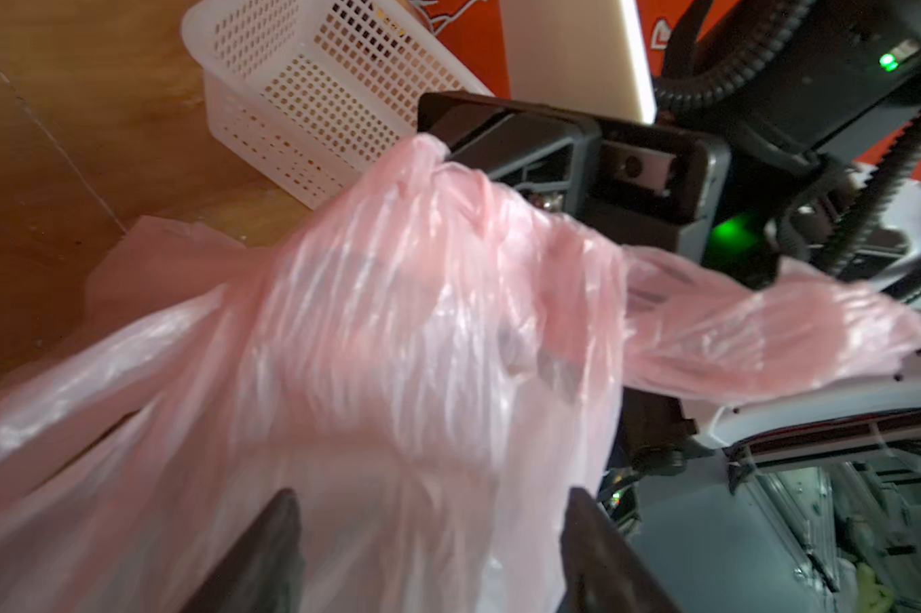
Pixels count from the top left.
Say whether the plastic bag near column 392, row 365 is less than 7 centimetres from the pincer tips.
yep
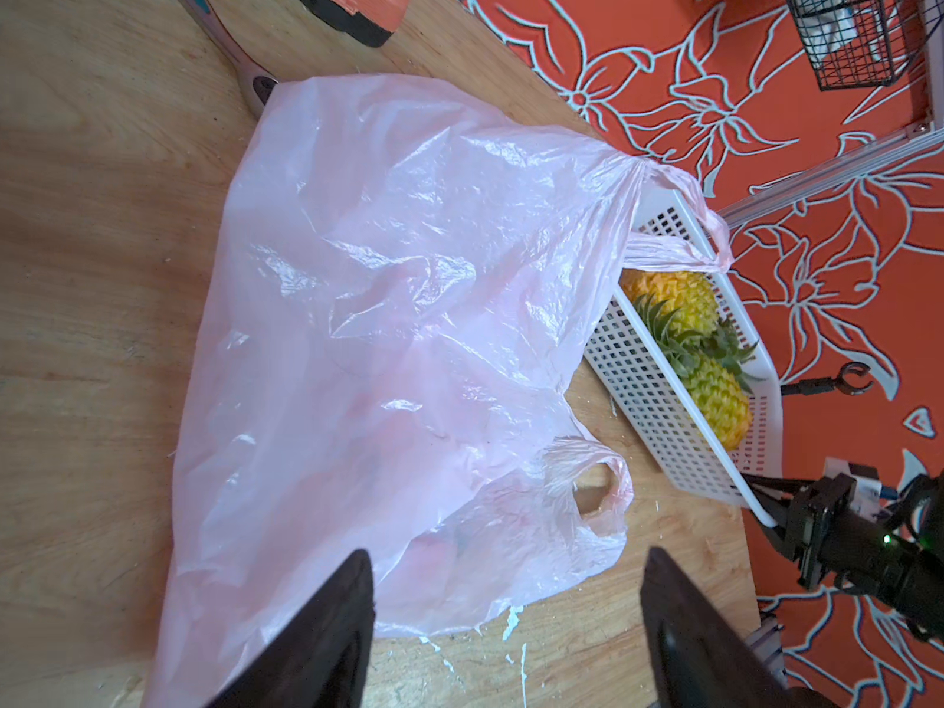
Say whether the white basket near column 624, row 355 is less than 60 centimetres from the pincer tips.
yep
